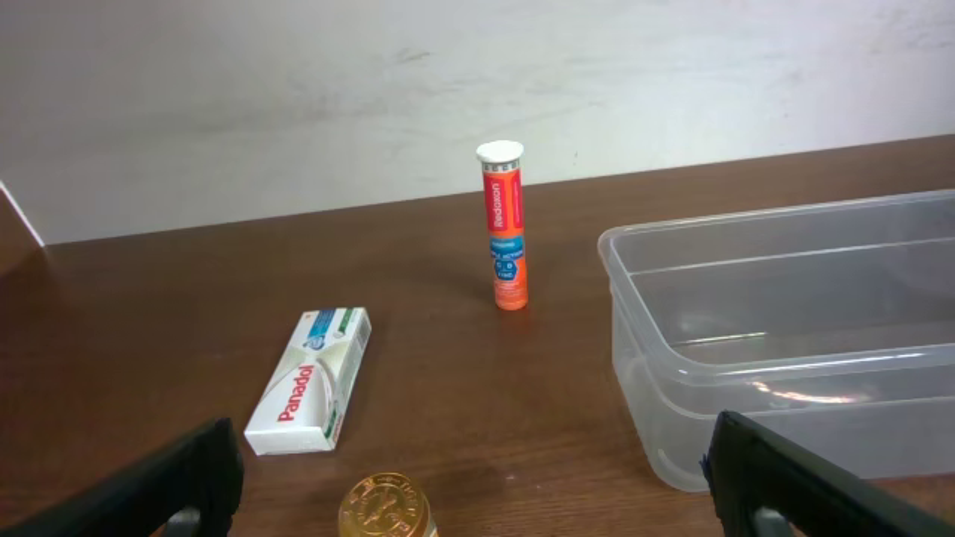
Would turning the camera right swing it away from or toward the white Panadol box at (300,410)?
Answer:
Away from
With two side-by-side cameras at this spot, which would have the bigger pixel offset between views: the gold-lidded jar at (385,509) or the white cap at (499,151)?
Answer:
The gold-lidded jar
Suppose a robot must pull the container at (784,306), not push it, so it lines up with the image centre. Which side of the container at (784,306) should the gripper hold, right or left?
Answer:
Left
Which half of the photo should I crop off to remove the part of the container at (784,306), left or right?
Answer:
Right
